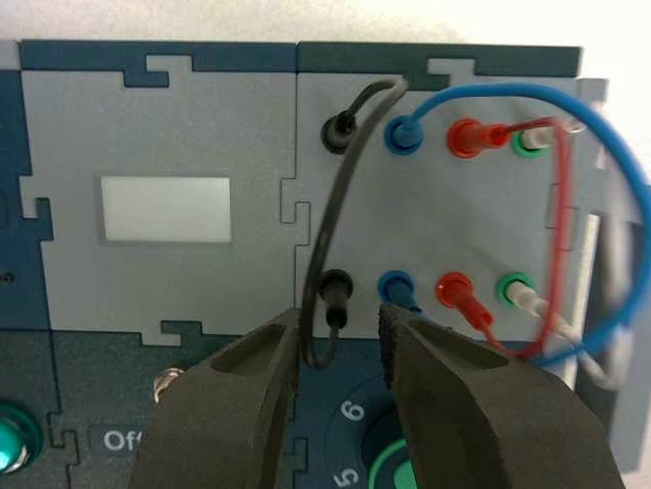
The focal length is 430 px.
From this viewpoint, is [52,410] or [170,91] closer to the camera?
[170,91]

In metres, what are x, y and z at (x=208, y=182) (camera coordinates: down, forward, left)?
(-0.023, 0.161, 0.044)

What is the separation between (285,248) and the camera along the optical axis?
0.166 metres

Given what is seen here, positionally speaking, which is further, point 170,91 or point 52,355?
point 52,355

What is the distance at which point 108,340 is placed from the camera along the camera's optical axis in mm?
175

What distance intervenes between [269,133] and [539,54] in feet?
0.326

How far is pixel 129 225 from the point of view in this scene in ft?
0.541

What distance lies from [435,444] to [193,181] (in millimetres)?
119

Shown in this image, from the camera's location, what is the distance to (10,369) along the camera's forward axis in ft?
0.582

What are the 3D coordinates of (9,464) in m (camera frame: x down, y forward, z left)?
(0.092, 0.177, 0.132)

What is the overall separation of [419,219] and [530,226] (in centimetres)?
4.2

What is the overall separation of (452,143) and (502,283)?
5.7 centimetres

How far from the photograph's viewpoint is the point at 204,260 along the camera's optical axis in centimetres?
16.8

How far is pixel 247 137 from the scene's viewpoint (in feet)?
0.517

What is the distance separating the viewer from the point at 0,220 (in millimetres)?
164

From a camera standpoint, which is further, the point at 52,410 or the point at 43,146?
the point at 52,410

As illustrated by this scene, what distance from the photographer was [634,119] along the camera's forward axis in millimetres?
240

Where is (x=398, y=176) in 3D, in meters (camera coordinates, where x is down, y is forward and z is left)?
(-0.025, 0.160, -0.027)

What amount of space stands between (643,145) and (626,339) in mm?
131

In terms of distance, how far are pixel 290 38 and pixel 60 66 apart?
4.72 inches

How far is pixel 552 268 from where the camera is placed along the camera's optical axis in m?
0.166
